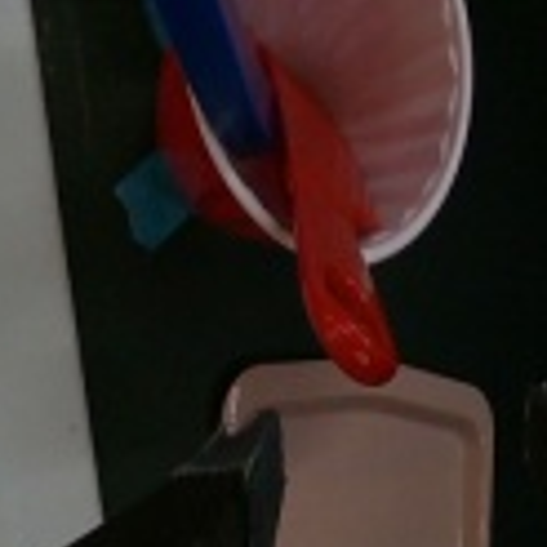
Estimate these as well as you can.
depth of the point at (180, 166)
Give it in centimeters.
About 28cm.

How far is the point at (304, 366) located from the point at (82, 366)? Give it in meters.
About 0.09m.

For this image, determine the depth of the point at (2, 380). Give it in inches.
About 11in.

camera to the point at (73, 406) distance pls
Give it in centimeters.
About 28cm.

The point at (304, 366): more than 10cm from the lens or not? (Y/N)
Y.

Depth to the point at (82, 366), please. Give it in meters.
About 0.29m.

